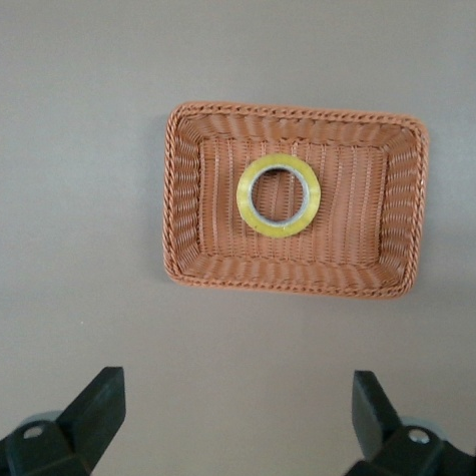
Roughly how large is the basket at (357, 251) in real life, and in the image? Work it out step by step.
Actual span ≈ 34.4 cm
Edges: (165, 190), (423, 209)
Apparent span = sqrt((423 - 165)^2 + (209 - 190)^2) = 259 px
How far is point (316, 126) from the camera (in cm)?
52.6
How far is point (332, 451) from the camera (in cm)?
62.9
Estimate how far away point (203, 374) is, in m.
0.62
